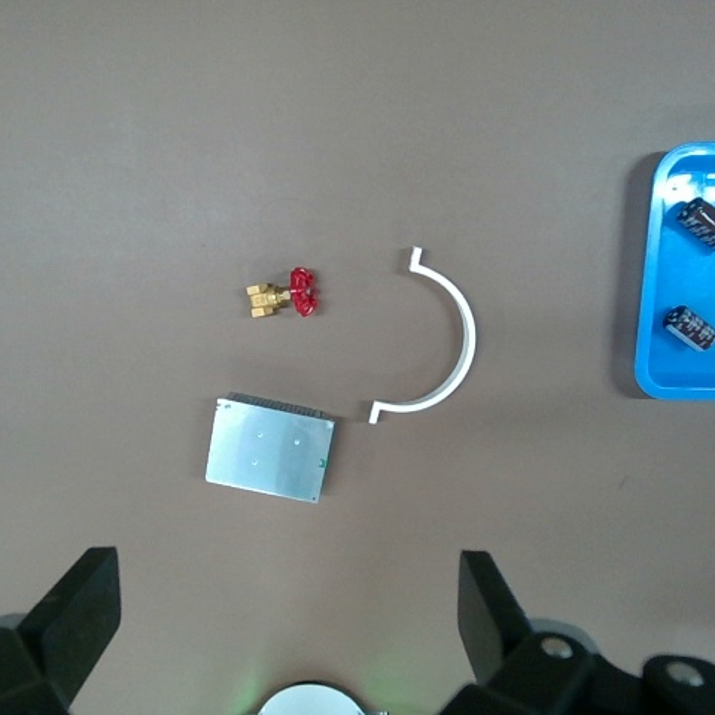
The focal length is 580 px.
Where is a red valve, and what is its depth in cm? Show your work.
Location: (301, 279)
Edge pixels: (298, 267), (307, 315)
Size in the image = sqrt((307 - 298)^2 + (315 - 267)^2) = 49 px
Physical size: about 5.1 cm
Depth = focal length * physical size / size in the image = 580 * 5.1 / 49 = 60.4 cm
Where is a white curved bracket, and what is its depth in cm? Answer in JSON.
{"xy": [466, 353], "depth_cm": 62.7}
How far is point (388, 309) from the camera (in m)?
0.643
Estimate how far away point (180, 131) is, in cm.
61.6
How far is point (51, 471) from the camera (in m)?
0.692
